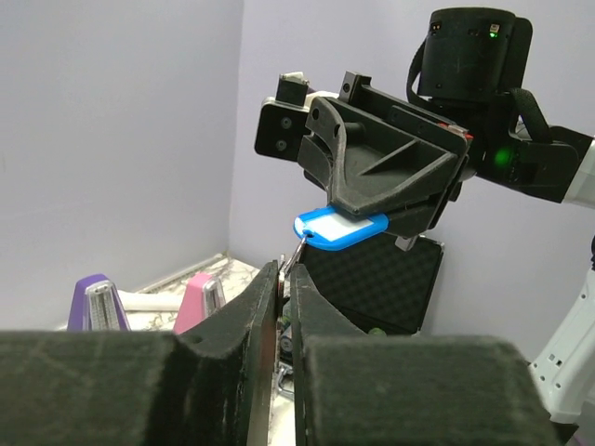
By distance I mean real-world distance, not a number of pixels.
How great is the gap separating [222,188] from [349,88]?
2.659 ft

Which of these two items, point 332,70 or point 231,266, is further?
point 231,266

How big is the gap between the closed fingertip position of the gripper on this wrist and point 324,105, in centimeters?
12.3

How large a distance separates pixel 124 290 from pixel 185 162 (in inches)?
12.78

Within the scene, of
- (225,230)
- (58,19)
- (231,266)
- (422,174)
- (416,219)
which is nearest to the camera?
(422,174)

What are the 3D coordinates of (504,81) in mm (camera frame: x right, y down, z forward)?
(147, -105, 260)

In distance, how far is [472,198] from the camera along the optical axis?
0.743 meters

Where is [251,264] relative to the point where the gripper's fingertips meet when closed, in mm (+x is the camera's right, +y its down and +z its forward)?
(-138, 91, 939)

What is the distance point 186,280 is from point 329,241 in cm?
85.8

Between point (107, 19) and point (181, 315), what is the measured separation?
1.678 ft

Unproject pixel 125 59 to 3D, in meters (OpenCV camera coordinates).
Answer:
(-0.319, -0.308, 0.658)

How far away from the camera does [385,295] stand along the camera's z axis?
791 mm

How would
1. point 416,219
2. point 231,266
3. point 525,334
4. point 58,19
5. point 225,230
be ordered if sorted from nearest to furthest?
point 416,219 → point 58,19 → point 525,334 → point 231,266 → point 225,230

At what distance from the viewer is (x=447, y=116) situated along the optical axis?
0.272m

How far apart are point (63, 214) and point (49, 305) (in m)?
0.177

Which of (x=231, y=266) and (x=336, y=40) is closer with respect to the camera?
(x=336, y=40)

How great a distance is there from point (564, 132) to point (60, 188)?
2.329 feet

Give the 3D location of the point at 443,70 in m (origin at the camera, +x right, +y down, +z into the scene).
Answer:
(0.101, -0.111, 0.254)

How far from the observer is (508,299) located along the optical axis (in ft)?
2.493

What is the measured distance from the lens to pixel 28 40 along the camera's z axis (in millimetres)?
525

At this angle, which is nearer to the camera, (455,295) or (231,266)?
(455,295)

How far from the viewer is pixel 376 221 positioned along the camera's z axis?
0.496 feet

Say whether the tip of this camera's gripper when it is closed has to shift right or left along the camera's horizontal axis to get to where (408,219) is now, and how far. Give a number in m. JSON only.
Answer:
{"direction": "right", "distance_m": 0.062}

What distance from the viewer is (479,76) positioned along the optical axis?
9.78 inches

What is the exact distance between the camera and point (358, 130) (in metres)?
0.216

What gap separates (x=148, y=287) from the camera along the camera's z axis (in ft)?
2.843

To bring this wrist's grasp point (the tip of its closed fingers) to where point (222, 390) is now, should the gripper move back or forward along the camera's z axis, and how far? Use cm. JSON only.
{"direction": "back", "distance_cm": 9.9}
